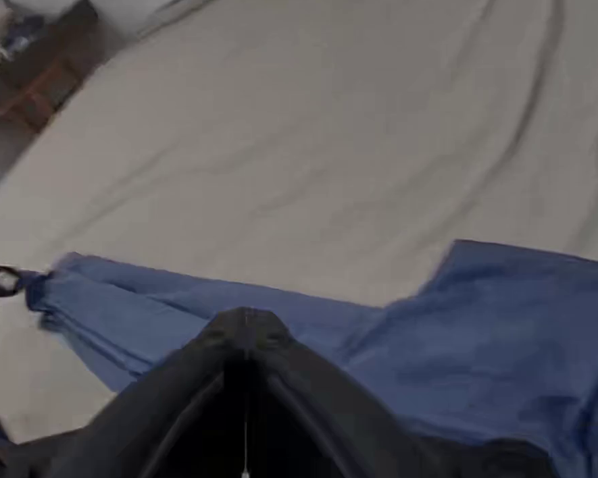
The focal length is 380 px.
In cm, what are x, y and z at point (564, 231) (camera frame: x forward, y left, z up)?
(25.5, -20.4, -0.5)

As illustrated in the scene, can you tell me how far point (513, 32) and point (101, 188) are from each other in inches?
28.59

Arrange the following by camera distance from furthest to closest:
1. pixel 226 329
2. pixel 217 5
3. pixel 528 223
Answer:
pixel 217 5
pixel 528 223
pixel 226 329

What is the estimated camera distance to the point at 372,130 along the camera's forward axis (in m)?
0.414

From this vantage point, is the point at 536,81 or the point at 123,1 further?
the point at 123,1

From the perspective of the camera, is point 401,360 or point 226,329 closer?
point 226,329

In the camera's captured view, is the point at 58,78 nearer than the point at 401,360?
No

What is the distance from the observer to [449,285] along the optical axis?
279mm

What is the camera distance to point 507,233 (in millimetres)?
280

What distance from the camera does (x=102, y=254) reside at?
20.75 inches

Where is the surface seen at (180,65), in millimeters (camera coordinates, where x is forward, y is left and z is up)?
(874, 299, 437)

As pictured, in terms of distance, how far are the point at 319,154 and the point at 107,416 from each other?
396 mm

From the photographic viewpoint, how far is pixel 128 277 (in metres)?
0.444

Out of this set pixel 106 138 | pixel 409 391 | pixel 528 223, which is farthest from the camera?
pixel 106 138

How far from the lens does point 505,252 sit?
26.9 centimetres

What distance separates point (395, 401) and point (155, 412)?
212mm

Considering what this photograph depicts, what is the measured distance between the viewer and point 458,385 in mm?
231

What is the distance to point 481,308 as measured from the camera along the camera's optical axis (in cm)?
25.4

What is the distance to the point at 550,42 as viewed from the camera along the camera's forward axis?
1.145 feet

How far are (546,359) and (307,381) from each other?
0.212 metres

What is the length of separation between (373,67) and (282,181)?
0.213 metres

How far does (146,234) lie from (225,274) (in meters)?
0.174

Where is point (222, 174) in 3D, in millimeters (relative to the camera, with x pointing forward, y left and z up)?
(499, 102, 85)
